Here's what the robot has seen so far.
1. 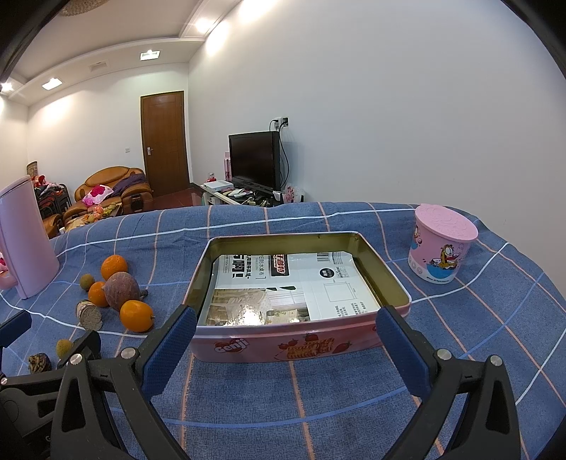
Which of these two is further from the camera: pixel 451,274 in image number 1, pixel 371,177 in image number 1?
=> Pixel 371,177 in image number 1
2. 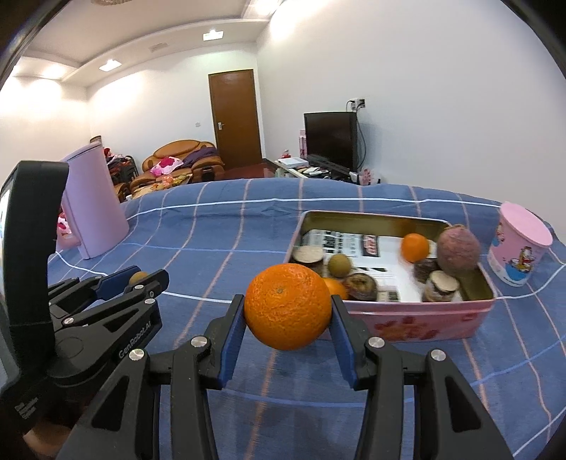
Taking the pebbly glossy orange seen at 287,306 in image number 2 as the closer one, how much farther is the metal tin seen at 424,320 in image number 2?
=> Around 4.3cm
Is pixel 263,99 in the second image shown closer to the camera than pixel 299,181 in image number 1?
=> Nope
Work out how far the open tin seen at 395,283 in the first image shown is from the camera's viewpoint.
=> Around 19.0cm
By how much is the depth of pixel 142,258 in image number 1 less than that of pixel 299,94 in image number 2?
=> 184.8cm
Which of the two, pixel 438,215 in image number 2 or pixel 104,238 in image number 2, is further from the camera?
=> Pixel 104,238 in image number 2
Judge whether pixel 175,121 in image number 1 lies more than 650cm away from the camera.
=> Nope
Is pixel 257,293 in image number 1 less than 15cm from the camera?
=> Nope
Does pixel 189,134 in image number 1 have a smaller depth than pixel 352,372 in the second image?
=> Nope
